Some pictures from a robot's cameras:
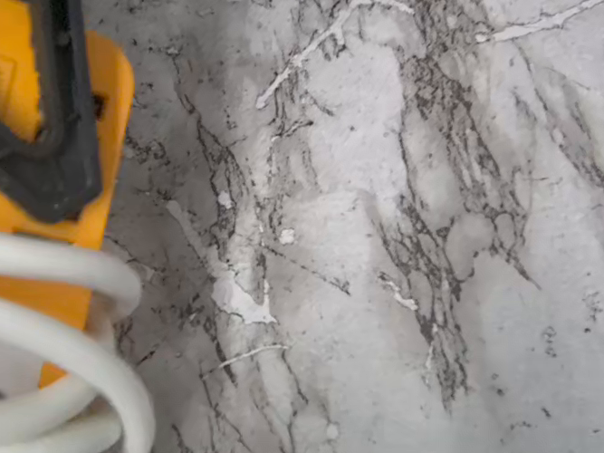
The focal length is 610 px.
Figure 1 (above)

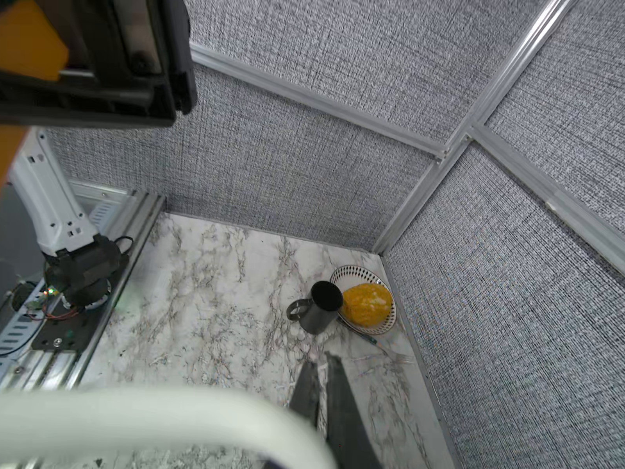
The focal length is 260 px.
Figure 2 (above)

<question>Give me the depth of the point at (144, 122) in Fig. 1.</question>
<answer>~19.6 centimetres</answer>
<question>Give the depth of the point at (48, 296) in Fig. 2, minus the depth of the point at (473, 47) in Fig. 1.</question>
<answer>24.4 centimetres</answer>
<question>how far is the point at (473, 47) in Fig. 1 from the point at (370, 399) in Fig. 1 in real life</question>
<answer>~13.8 centimetres</answer>
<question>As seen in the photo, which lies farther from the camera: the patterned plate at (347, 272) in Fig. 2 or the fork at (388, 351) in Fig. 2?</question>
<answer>the patterned plate</answer>
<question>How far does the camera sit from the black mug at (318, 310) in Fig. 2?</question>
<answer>~57.9 centimetres</answer>
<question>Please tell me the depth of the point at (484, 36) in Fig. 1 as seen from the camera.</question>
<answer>~25.5 centimetres</answer>
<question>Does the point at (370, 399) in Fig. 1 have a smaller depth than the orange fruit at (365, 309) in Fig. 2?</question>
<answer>yes</answer>
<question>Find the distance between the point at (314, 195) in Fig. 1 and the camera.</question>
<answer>~21.1 centimetres</answer>
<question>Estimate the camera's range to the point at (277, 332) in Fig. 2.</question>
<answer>~61.3 centimetres</answer>
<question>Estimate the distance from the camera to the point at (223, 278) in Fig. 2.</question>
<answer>~66.0 centimetres</answer>
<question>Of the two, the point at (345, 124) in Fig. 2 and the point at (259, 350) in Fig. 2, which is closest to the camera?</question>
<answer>the point at (259, 350) in Fig. 2</answer>
